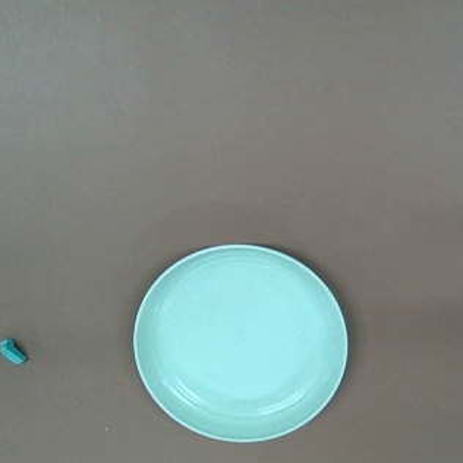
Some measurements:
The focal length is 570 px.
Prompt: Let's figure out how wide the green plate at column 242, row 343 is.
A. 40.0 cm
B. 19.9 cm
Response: B. 19.9 cm

